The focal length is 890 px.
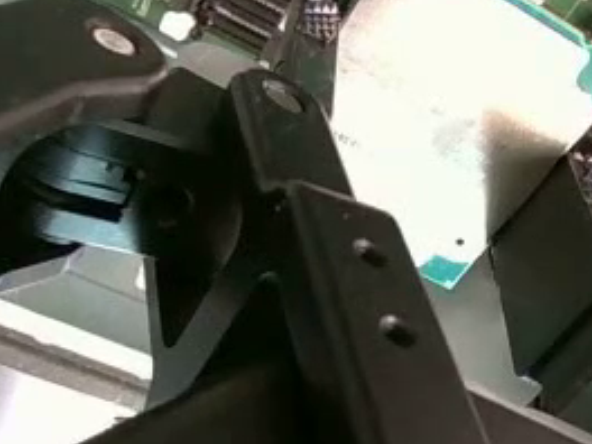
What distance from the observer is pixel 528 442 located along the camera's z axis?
90 millimetres

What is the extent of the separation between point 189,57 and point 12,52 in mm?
219

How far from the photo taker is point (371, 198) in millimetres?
157

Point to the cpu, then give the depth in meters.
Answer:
[454,104], 0.147 meters

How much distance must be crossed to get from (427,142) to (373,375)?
81 mm

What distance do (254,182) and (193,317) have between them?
2.0 cm

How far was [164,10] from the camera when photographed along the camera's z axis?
12.23 inches

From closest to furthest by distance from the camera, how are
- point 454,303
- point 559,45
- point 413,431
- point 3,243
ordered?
point 413,431 → point 3,243 → point 559,45 → point 454,303

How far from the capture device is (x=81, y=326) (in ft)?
0.650

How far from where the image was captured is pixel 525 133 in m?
0.150

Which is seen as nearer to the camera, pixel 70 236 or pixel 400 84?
pixel 70 236

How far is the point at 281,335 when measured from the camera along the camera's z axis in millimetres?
91

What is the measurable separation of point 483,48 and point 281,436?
0.280 ft

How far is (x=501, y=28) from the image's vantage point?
0.140 m

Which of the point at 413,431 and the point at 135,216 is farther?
the point at 135,216

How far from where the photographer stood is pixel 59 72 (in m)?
0.100

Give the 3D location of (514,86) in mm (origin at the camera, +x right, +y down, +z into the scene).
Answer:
(35, -22, 145)

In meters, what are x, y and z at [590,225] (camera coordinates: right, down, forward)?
(0.048, 0.000, 0.142)
